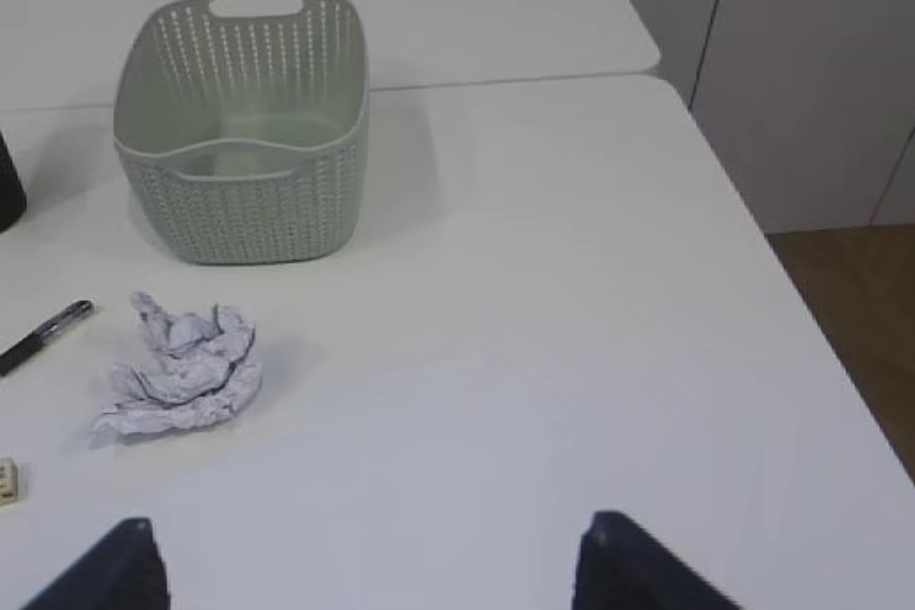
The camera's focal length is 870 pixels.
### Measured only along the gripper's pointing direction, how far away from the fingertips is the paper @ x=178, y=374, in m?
0.327 m

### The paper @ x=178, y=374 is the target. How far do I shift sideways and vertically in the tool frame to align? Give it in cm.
9.4 cm left, 12.9 cm down

